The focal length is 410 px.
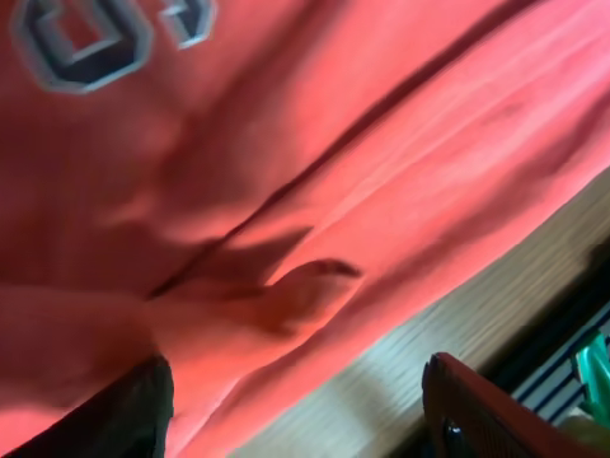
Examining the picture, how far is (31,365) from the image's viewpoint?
0.117 m

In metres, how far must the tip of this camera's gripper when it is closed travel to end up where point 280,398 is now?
0.090

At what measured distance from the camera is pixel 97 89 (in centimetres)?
10.5

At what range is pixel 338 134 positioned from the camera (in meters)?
0.140

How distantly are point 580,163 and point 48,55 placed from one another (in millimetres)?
222

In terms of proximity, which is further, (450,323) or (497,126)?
(450,323)

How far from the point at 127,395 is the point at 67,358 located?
2.55 inches

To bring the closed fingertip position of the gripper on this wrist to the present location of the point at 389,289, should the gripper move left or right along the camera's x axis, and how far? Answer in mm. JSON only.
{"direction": "right", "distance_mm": 40}

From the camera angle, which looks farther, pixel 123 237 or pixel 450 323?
pixel 450 323

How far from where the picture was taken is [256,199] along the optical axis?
0.134 metres

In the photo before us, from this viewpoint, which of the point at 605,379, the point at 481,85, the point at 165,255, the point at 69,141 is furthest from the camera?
the point at 605,379

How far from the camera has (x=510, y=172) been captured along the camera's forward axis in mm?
196

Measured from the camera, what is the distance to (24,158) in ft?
0.342

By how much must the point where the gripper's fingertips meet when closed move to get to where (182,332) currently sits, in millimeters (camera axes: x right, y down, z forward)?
(-37, 0, 38)

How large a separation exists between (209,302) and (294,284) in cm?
3.3

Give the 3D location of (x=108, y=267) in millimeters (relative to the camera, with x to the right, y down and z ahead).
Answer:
(-60, 12, 124)

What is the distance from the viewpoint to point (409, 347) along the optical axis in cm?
21.5

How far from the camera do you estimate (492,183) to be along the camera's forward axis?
194 mm

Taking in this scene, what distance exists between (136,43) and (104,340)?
8.6cm

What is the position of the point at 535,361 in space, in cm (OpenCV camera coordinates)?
(13.4, 7.7, 23.9)

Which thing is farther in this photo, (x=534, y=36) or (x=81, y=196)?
(x=534, y=36)

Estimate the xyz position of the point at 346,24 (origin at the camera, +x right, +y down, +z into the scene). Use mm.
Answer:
(12, -61, 124)

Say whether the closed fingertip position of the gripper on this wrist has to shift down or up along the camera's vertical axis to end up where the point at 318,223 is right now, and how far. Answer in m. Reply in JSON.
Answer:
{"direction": "up", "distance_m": 0.036}

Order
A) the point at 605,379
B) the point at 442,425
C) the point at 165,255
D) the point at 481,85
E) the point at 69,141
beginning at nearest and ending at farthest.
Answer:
the point at 442,425 → the point at 69,141 → the point at 165,255 → the point at 481,85 → the point at 605,379

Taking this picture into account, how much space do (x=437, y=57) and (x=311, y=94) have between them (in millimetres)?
54

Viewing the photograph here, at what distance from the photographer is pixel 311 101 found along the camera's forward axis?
0.128m

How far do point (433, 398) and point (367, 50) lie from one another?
4.05 inches
